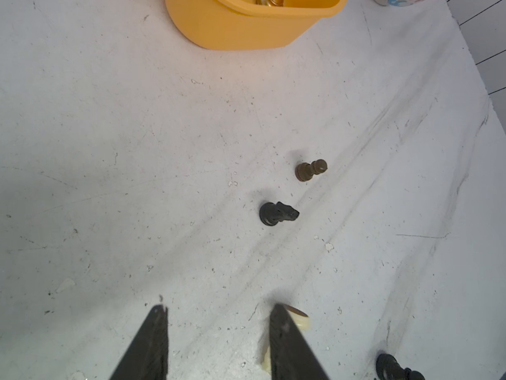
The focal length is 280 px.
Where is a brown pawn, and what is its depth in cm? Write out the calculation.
Position in the image: (305, 169)
Edges: (296, 175), (325, 161)
Span in the image = √((325 - 296)² + (175 - 161)²) = 32 px
True span ≈ 2.6 cm
Depth = focal length × true span / span in the image = 280 × 2.6 / 32 = 22.8 cm
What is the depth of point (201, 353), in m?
0.180
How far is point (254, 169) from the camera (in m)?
0.234
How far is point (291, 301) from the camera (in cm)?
21.7
